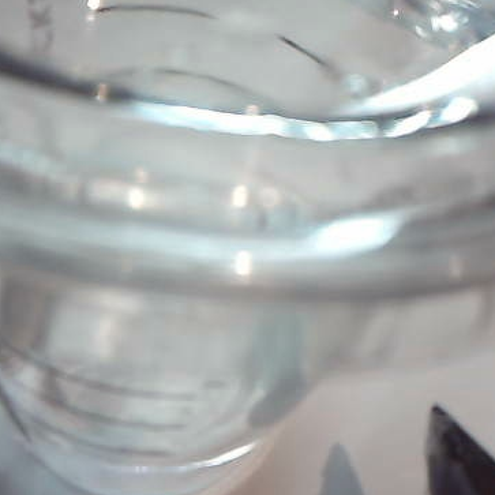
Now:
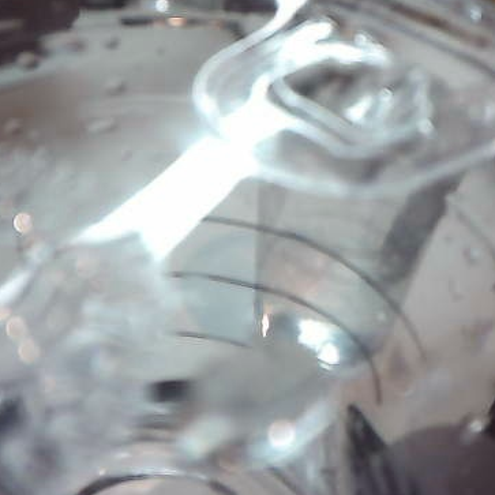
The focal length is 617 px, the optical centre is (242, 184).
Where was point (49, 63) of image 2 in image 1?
out of view
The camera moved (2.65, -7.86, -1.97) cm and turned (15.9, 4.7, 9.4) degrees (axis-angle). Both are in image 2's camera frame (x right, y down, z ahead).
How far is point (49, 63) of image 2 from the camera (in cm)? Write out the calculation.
Match in image 1: out of view, so can't triangulate
Depth by eye ~ 26.0 cm
